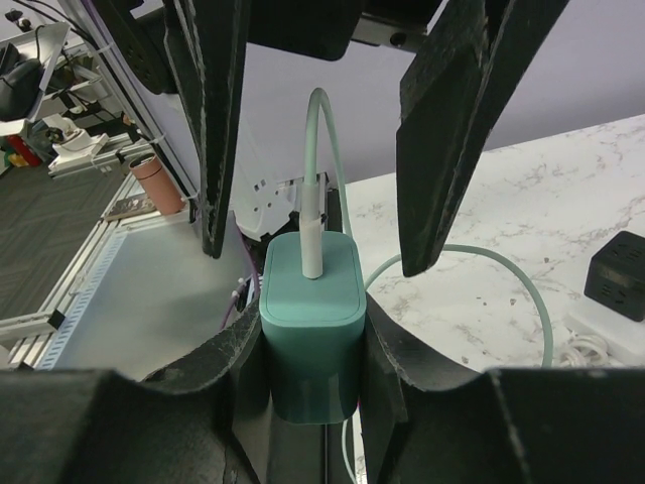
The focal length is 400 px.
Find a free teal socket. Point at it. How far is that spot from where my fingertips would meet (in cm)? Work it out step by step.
Where the fingertips would meet: at (315, 298), depth: about 14.9 cm
Free teal socket: at (312, 318), depth: about 9.6 cm
Ahead = object depth - fingertip depth = 9.6 - 14.9 = -5.3 cm
Right of the fingertips: about 0.0 cm
Down from the fingertips: about -0.2 cm
Distance = sqrt(ahead^2 + right^2 + down^2) = sqrt((-5.3)^2 + 0.0^2 + (-0.2)^2) = 5.3 cm
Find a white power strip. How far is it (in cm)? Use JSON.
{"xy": [588, 318], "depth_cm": 42.6}
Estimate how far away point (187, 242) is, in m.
0.806
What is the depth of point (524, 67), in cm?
9.7
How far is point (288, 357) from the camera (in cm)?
8.4
